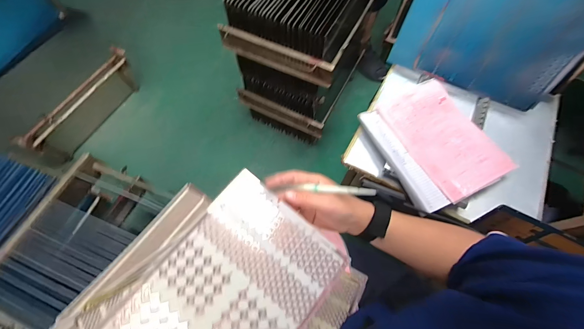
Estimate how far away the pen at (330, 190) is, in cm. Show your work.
Opposite edges: (272, 188), (376, 192)
True size across the view ≈ 13.9 cm
Size in pixels = √((376 − 272)² + (192 − 188)²) = 104 px
Focal length ≈ 260 px
Depth = focal length × true size ÷ size in pixels = 260 × 13.9 ÷ 104 = 34.8 cm
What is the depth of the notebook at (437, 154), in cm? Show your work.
Opposite edges: (401, 90), (471, 195)
True size across the view ≈ 31.9 cm
Size in pixels = √((471 − 401)² + (195 − 90)²) = 126 px
Depth = focal length × true size ÷ size in pixels = 260 × 31.9 ÷ 126 = 65.8 cm
